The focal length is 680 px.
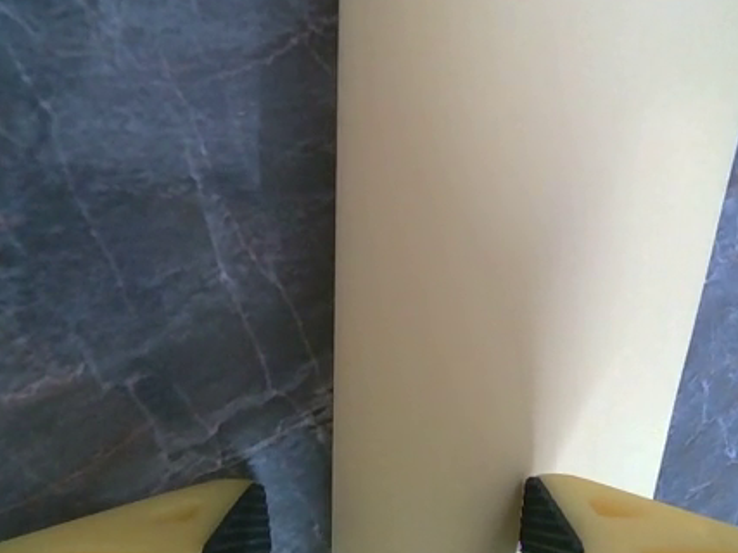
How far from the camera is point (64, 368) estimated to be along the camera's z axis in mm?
74

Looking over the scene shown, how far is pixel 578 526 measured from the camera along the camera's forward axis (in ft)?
0.242

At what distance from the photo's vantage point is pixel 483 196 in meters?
0.092

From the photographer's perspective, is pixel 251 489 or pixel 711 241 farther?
pixel 711 241

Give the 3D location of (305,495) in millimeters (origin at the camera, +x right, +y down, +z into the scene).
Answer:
(-9, 31, 98)

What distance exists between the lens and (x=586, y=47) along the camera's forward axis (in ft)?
0.307

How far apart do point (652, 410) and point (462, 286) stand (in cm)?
6.7

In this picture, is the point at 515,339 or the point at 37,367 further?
the point at 515,339

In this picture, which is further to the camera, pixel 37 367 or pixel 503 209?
pixel 503 209

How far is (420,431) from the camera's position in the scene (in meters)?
0.099

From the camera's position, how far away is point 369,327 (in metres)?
0.090

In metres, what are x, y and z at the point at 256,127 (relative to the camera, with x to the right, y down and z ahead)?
(-0.013, -0.017, 0.076)

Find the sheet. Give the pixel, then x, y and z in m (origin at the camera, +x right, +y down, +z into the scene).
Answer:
[529, 218], at (0.023, -0.008, 0.098)

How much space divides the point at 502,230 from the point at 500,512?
4.7cm

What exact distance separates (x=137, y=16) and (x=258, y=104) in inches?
0.60

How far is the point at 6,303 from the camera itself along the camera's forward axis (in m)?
0.069

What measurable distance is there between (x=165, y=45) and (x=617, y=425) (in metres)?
0.106

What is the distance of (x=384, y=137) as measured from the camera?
0.270ft
